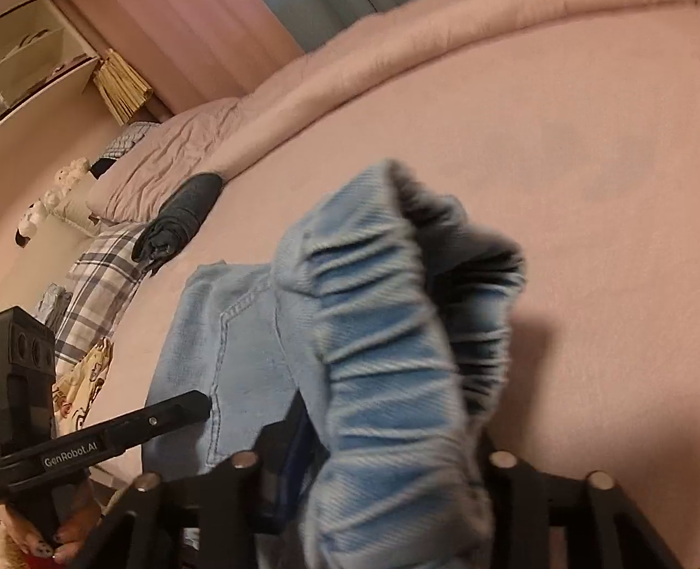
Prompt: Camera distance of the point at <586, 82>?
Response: ~21.4 cm.

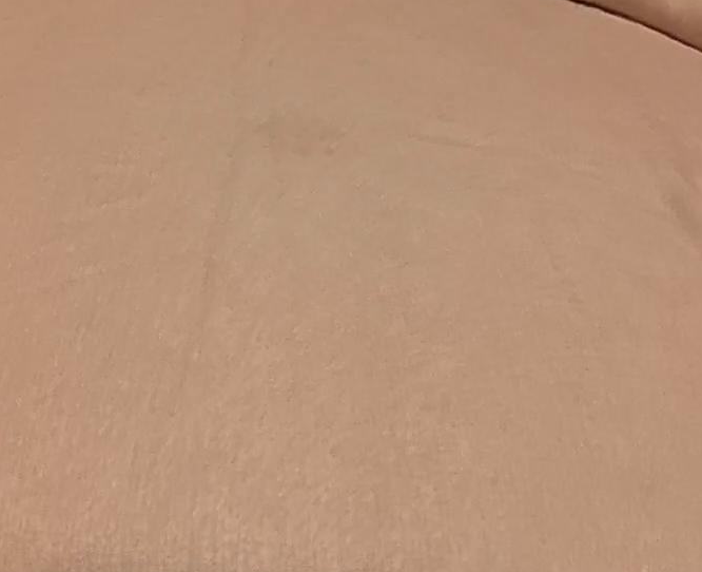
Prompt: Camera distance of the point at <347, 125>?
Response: ~24.2 cm.

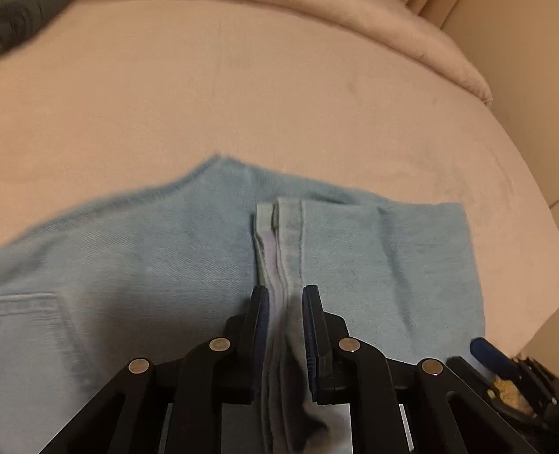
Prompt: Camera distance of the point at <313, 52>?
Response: ~35.7 cm.

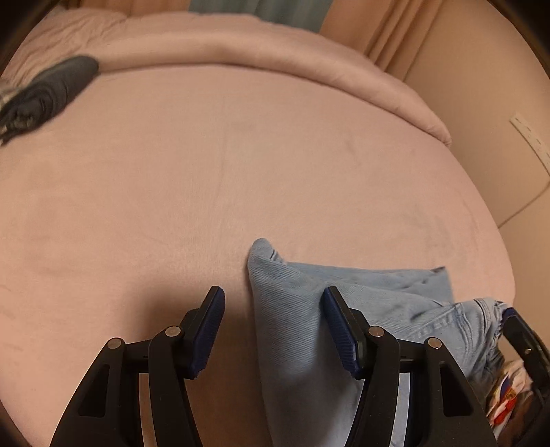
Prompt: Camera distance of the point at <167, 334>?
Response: ~6.8 cm.

